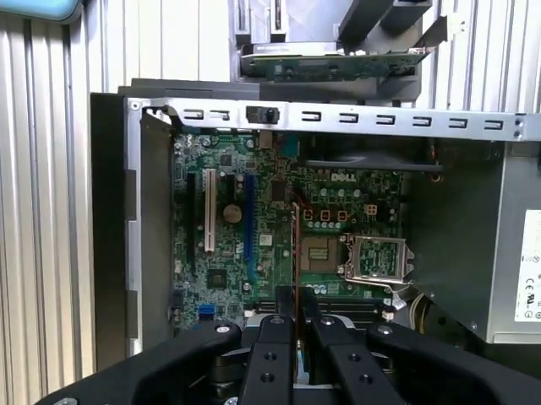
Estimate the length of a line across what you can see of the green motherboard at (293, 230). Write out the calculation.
Physical span ≈ 24.8 cm
Edges: (173, 230), (401, 230)
Span in the image = 401 - 173 = 228 px
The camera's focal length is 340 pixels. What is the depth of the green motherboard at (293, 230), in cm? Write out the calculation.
Distance from the camera = focal length * physical span / span in the image = 340 * 24.8 / 228 = 37.0 cm
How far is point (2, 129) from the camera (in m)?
0.36
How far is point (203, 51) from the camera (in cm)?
35.3
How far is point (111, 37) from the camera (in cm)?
34.9
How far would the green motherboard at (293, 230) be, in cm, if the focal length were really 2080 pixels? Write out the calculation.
Distance from the camera = focal length * physical span / span in the image = 2080 * 24.8 / 228 = 226.2 cm
